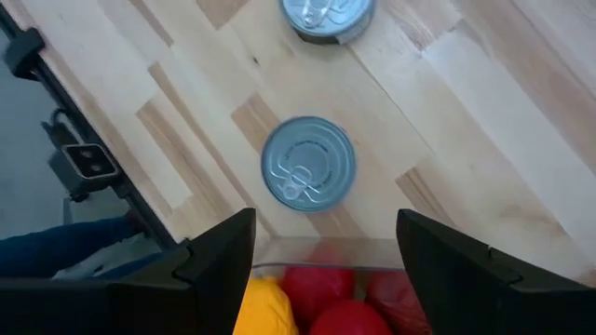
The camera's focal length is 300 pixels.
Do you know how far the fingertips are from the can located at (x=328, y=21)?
Estimated at 203 mm.
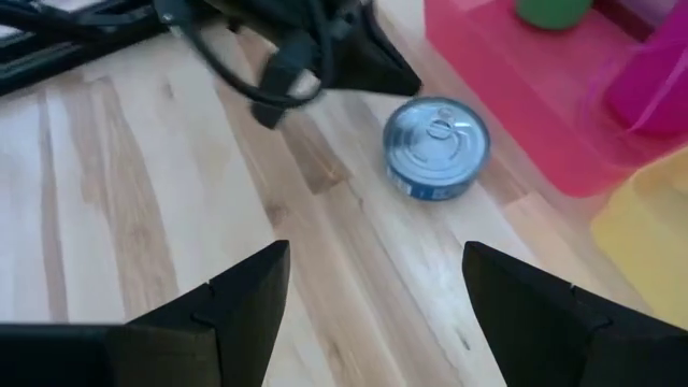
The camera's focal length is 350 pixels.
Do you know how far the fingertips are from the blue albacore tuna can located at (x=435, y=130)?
Estimated at 185 mm.
